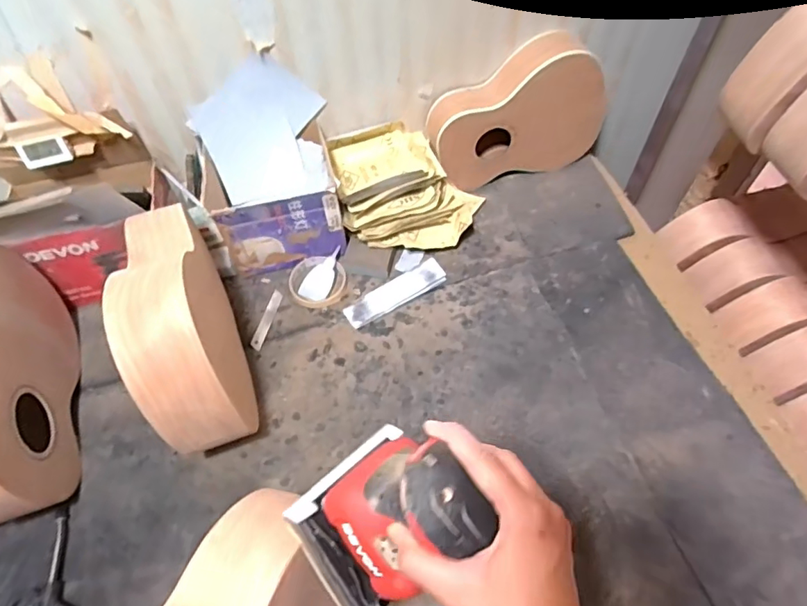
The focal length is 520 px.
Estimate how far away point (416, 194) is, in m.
0.762
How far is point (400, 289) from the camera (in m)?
0.755
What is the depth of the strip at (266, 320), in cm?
75.6
